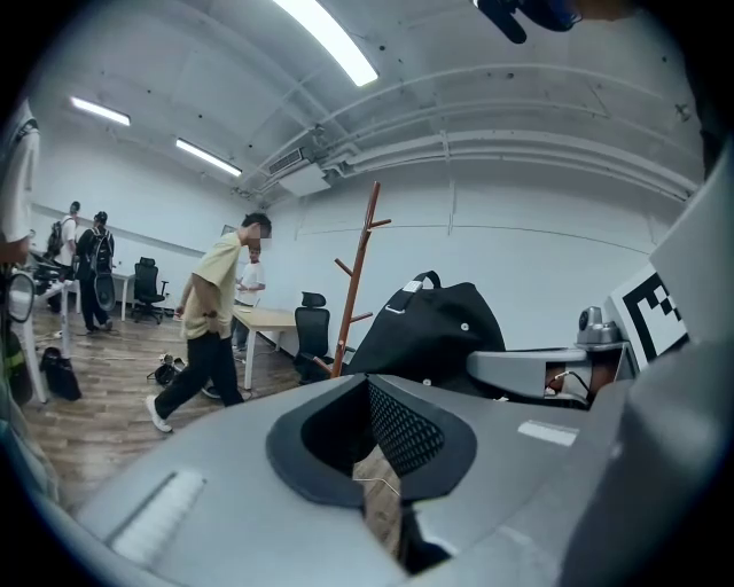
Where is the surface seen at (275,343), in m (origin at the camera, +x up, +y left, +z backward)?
(-0.967, 1.671, -2.896)

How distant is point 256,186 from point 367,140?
2.892m

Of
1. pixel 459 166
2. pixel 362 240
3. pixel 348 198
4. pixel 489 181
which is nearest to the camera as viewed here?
pixel 362 240

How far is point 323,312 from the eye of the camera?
2027 millimetres

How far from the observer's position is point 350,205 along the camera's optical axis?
250.4 cm

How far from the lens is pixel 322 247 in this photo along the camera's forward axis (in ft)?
8.737

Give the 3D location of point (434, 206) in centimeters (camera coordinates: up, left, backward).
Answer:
(97.5, -77.8, -182.1)

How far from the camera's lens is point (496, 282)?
140.6 centimetres

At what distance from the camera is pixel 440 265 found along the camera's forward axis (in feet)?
5.592

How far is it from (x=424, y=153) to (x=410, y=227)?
0.843m

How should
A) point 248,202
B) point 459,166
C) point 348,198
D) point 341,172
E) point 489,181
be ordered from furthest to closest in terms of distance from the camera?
point 248,202 → point 348,198 → point 341,172 → point 459,166 → point 489,181

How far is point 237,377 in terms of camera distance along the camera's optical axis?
168.6cm

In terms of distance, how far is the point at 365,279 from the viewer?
2.158 meters

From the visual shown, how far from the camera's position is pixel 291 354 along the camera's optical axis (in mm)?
2630

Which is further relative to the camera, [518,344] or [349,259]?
[349,259]

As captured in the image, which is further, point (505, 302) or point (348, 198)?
point (348, 198)

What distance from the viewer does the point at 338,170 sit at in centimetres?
205.5

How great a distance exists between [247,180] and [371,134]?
302.6 centimetres

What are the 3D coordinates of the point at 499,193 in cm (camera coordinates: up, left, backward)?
(105.3, -142.4, -144.8)

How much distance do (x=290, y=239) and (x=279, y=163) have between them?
1.422 metres

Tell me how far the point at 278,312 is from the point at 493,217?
3.100 m

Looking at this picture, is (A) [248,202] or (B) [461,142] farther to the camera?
(A) [248,202]

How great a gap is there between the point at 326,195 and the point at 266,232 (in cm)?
216.5
